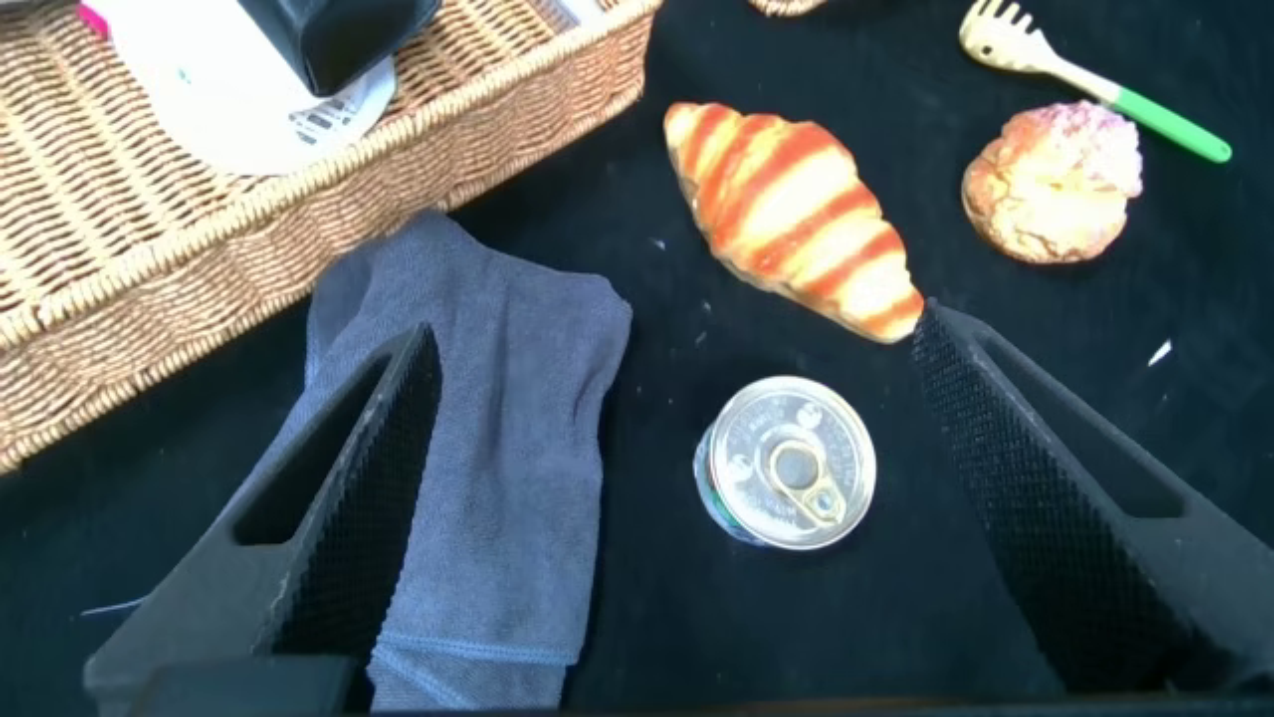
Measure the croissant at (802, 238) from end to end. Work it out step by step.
Actual span: about 12.4 cm
Edges: (723, 106), (859, 333)
Span in the image = sqrt((859 - 723)^2 + (333 - 106)^2) = 265 px
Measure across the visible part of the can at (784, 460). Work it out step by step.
Actual span: about 6.6 cm
Edges: (784, 377), (784, 548)
Span in the image = 548 - 377 = 171 px
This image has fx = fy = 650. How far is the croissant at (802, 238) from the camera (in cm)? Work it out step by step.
Depth = focal length * actual span / span in the image = 650 * 12.4 / 265 = 30.4 cm
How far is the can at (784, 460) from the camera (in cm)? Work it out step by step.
Depth = focal length * actual span / span in the image = 650 * 6.6 / 171 = 25.1 cm
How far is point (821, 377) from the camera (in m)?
0.298
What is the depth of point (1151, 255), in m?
0.349
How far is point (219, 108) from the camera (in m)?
0.276
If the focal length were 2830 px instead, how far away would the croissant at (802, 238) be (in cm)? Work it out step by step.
Depth = focal length * actual span / span in the image = 2830 * 12.4 / 265 = 132.4 cm
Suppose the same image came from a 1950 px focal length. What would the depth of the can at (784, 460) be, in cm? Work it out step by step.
Depth = focal length * actual span / span in the image = 1950 * 6.6 / 171 = 75.3 cm
